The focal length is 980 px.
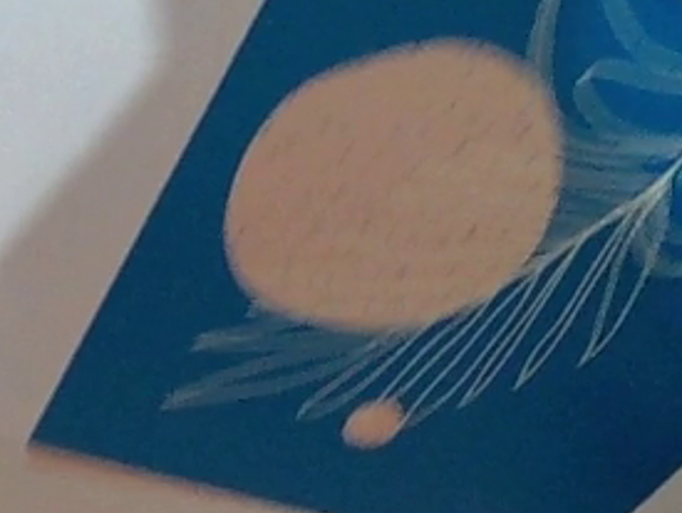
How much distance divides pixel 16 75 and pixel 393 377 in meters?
0.274

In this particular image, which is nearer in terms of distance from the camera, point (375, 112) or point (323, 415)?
point (375, 112)

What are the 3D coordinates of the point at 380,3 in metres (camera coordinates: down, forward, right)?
(-0.109, 0.434, 0.016)

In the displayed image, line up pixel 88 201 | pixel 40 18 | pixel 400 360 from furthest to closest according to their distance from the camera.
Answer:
1. pixel 400 360
2. pixel 88 201
3. pixel 40 18

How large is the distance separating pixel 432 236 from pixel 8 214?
0.214 m

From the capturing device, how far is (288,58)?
1.440 ft

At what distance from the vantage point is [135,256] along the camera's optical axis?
480mm

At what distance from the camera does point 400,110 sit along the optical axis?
0.467 metres

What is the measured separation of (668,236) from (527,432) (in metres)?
0.151

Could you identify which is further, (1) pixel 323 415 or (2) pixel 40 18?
(1) pixel 323 415

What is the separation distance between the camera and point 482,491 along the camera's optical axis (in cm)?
64.7

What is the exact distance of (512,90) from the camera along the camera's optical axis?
18.71 inches

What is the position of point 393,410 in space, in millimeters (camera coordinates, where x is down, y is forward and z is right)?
(92, 584, 30)

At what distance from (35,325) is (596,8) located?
31.0 cm

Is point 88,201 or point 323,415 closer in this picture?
point 88,201

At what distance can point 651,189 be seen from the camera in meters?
0.529

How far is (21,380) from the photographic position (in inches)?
20.05

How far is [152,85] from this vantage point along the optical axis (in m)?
0.430

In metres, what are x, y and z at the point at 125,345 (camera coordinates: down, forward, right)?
(0.048, 0.512, -0.116)

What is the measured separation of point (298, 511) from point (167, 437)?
0.372 ft

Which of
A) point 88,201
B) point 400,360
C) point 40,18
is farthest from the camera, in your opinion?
point 400,360

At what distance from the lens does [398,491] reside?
0.629 meters
